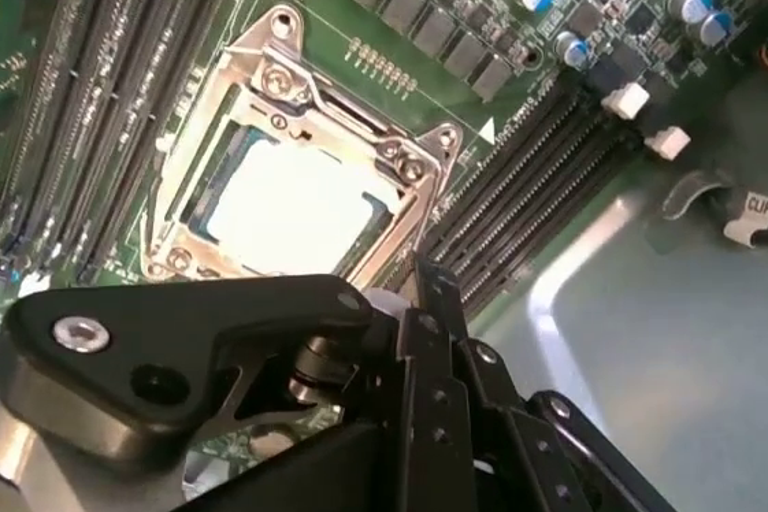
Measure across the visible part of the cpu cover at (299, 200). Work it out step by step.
True size ≈ 7.9 cm
Opposite edges: (186, 118), (390, 265)
Size in pixels = sqrt((390 - 186)^2 + (265 - 118)^2) = 251 px
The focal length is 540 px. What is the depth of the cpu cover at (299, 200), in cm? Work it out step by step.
Depth = focal length * true size / size in pixels = 540 * 7.9 / 251 = 17.0 cm
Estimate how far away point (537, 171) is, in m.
0.172
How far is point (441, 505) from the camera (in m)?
0.070
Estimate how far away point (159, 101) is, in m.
0.150
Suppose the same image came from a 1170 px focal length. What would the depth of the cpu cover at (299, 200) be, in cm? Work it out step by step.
Depth = focal length * true size / size in pixels = 1170 * 7.9 / 251 = 36.8 cm
